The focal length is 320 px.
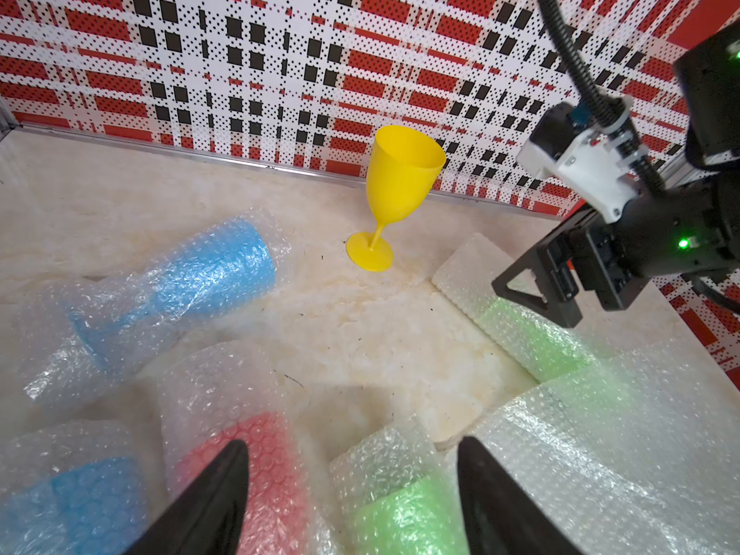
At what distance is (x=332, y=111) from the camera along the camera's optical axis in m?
0.54

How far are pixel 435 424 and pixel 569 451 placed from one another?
0.17m

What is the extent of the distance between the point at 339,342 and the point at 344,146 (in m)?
0.36

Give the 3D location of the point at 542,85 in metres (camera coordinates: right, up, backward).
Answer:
(0.291, 0.305, -0.557)

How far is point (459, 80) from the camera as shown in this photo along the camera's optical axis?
53.0 centimetres

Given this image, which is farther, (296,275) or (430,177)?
(296,275)

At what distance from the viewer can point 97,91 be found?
441 mm

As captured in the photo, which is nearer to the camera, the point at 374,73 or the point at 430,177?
the point at 430,177

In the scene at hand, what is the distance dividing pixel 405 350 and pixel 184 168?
16.35 inches

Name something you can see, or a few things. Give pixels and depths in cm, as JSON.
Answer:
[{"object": "wrapped blue goblet", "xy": [187, 282], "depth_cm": 28.7}]

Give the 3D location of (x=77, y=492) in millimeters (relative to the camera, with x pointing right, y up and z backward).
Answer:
(-172, -118, -178)

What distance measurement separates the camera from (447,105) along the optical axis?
1.836 ft

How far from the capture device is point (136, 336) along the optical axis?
26.5 cm

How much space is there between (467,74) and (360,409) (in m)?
0.50

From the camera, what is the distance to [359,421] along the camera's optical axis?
0.33 meters

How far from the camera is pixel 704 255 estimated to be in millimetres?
214

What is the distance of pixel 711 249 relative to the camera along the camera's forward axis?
21.0cm

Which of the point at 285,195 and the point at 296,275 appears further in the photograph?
the point at 285,195
